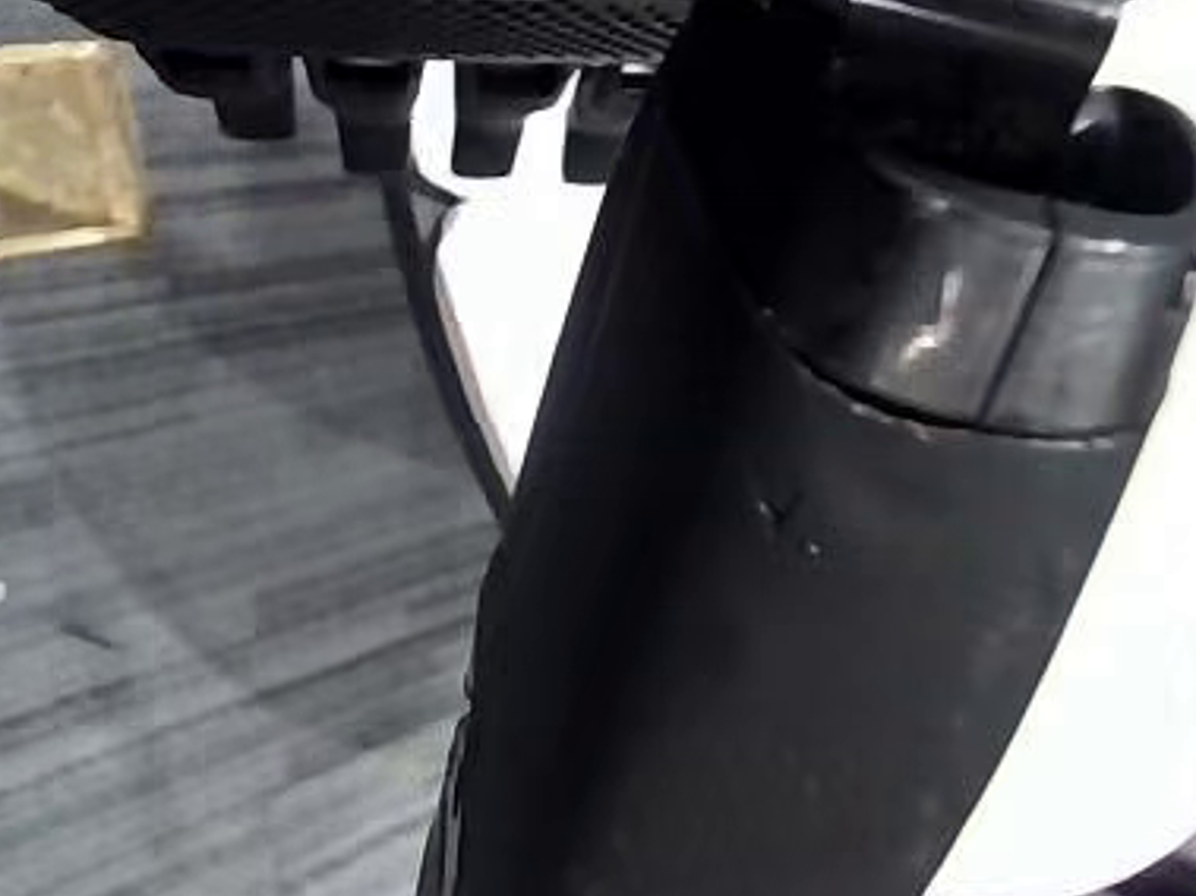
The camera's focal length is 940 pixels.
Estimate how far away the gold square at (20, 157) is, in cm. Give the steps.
Real span ≈ 13.0 cm
Edges: (2, 46), (37, 255)
Apparent span = √((37 − 2)² + (255 − 46)²) = 212 px
Depth = focal length × real span / apparent span = 940 × 13.0 / 212 = 57.6 cm
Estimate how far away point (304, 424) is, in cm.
67.2
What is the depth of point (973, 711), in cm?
6.3
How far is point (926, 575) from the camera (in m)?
0.06
